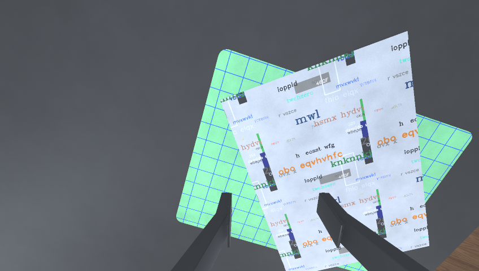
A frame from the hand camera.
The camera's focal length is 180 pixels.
Measured from the camera, the sheet of paper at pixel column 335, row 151 is 23 cm away.
Along the gripper's pointing direction, pixel column 360, row 206 lies ahead of the fingertips by 8 cm.
Only counting the approach direction, pixel column 471, row 31 is forward of the fingertip plane by 8 cm.
Pixel column 392, row 165 lies ahead of the gripper tips, along the gripper axis, by 8 cm.
The gripper is lined up with the sheet of paper once it moves 9 cm right and 2 cm up.
For the TCP to aim directly at pixel column 471, row 31, the required in-plane correction is 21 cm right and 15 cm up.
To bring the tool in line with pixel column 360, row 206, nudge it right.
On the wrist cam picture, pixel column 360, row 206 is away from where the fingers aim, vertically, by 6 cm down.
